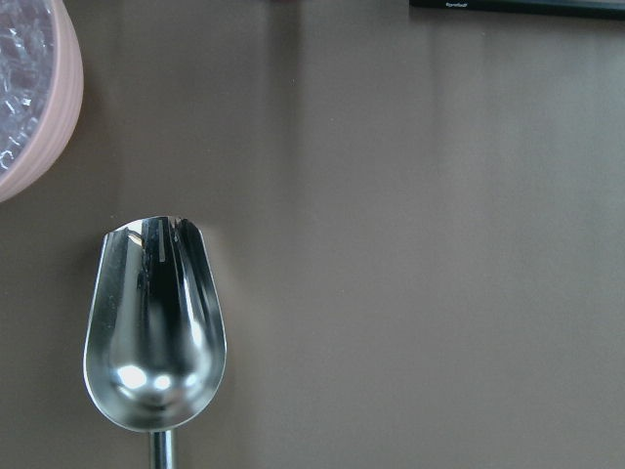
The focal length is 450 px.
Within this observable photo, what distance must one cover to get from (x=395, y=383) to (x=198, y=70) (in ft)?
0.93

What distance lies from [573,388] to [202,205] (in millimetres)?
323

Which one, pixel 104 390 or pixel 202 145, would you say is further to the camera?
pixel 202 145

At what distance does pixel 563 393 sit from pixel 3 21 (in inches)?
19.10

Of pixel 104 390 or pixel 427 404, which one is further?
pixel 427 404

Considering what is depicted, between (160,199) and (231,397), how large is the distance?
0.529 ft

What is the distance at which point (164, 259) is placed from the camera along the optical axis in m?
0.33

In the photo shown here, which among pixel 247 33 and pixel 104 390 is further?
pixel 247 33

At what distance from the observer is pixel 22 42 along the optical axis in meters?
0.29

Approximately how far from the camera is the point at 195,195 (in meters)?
0.34

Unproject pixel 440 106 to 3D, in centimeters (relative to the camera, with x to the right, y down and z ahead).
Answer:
(9.8, -9.7, 34.8)

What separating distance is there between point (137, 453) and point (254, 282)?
160 mm

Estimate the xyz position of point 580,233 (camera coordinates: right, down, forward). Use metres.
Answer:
(0.209, 0.000, 0.352)

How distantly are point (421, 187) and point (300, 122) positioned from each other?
4.16 inches

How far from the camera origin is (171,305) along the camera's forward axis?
0.32 m

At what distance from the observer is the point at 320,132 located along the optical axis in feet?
1.14

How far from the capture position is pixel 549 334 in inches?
13.91

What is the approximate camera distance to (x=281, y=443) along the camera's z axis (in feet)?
1.15

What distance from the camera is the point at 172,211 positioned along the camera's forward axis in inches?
13.57

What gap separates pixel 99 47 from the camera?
341mm

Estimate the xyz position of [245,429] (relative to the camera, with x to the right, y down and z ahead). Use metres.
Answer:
(-0.053, 0.152, 0.349)
